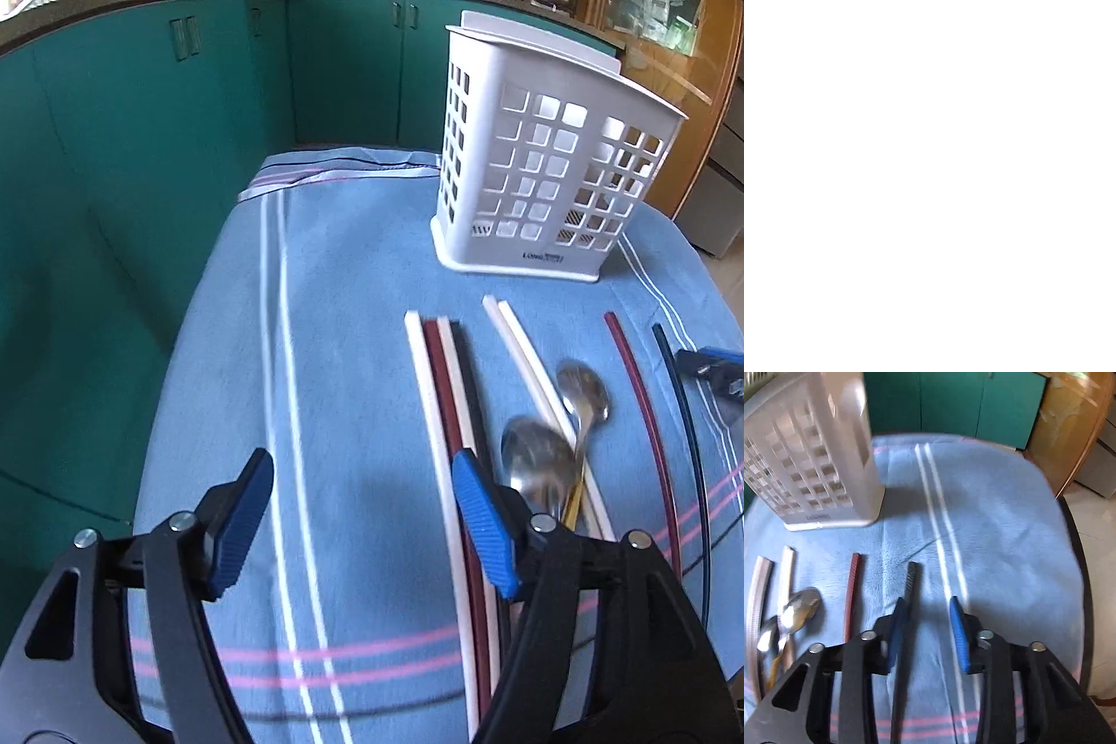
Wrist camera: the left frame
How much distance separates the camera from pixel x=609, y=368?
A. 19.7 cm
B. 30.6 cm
A
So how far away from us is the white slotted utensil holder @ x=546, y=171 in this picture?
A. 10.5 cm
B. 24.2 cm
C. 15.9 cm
C
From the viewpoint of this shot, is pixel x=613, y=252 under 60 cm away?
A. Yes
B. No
A
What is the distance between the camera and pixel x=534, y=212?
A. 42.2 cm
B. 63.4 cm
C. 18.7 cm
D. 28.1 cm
C
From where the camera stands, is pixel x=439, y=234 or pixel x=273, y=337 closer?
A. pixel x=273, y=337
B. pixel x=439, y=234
A
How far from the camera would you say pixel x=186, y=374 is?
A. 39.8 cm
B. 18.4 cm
B
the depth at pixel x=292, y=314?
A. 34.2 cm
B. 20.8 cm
B
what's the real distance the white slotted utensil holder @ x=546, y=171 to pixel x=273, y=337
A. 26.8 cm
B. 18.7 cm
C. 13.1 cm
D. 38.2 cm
B
